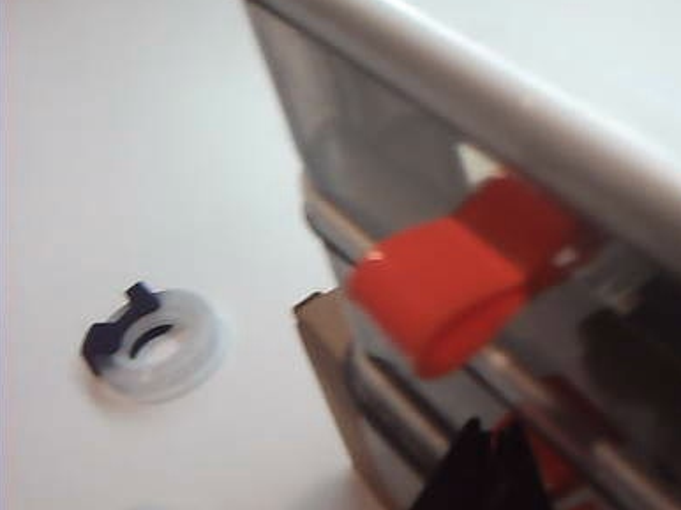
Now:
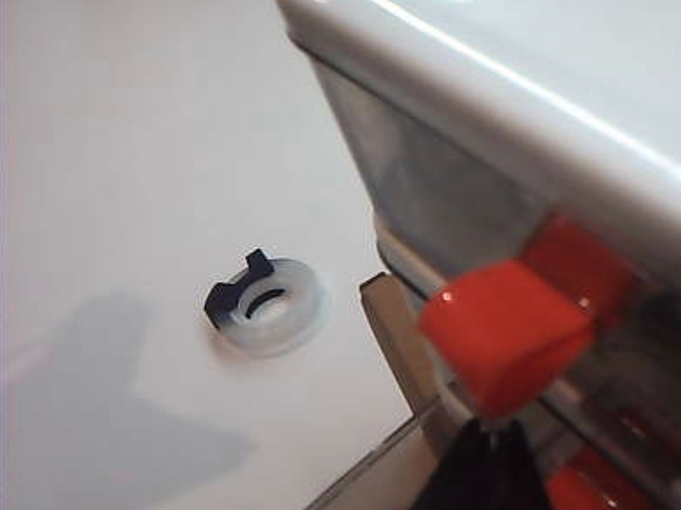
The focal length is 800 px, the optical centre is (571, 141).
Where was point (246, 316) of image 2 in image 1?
[130, 357]
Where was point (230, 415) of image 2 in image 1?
[123, 470]
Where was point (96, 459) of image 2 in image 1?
out of view
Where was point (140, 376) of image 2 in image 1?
[5, 436]
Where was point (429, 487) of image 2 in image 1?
on the gripper
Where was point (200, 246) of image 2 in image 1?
[61, 283]
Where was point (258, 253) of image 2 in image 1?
[140, 286]
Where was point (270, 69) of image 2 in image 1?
[125, 83]
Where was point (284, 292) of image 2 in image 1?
[174, 327]
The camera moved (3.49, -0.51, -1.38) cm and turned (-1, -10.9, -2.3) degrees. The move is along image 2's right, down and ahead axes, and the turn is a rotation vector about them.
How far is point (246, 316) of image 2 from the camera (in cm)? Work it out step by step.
Same point in image 1: (130, 357)
Lens distortion: small
Corrected for the turn = (130, 357) rotated by (1, 10.9, 2.3) degrees = (306, 312)
Disparity in x = 306 − 246 = 60 px
Pixels from centre = 306 − 571 = -265 px
Depth = (focal length × move right − pixels from centre × move ahead) ÷ disparity = (800 × 3.49 − (-265) × (-1.38)) ÷ 60 = (2792 − 365.7) ÷ 60 = 2426.3 ÷ 60 = 40.4 cm
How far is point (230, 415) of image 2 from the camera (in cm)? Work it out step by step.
Same point in image 1: (123, 470)
Lens distortion: small
Corrected for the turn = (123, 470) rotated by (1, 10.9, 2.3) degrees = (297, 414)
Disparity in x = 297 − 230 = 67 px
Pixels from centre = 297 − 571 = -274 px
Depth = (focal length × move right − pixels from centre × move ahead) ÷ disparity = (800 × 3.49 − (-274) × (-1.38)) ÷ 67 = (2792 − 378.12) ÷ 67 = 2413.88 ÷ 67 = 36.0 cm
